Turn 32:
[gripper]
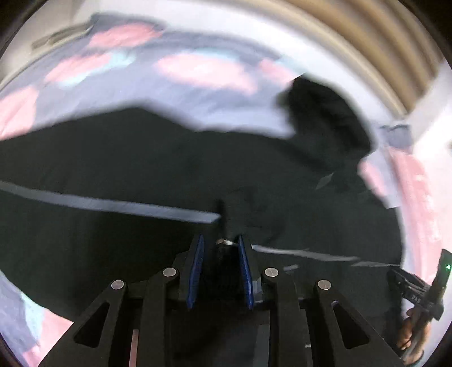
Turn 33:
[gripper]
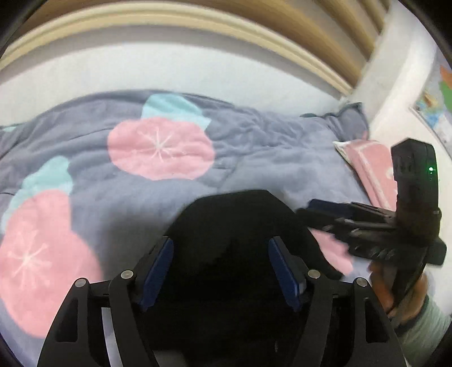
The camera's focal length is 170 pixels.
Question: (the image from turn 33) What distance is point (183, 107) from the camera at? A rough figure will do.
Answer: approx. 40 cm

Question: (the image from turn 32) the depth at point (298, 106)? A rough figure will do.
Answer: approx. 28 cm

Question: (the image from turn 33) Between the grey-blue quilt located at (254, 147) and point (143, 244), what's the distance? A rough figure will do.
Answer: approx. 33 cm

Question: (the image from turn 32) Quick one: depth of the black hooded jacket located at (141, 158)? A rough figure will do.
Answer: approx. 18 cm

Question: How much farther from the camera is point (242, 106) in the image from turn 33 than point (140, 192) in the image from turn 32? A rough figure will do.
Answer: 37 cm

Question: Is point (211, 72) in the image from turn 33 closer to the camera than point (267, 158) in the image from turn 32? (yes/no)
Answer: no

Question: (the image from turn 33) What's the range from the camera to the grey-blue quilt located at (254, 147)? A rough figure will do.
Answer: approx. 42 cm

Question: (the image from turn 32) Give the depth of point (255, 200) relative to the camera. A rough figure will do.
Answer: approx. 19 cm

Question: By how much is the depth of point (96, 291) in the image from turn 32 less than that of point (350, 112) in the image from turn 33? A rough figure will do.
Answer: 47 cm

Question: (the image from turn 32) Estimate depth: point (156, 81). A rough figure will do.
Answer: approx. 23 cm

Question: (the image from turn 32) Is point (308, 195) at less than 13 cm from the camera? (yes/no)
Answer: no

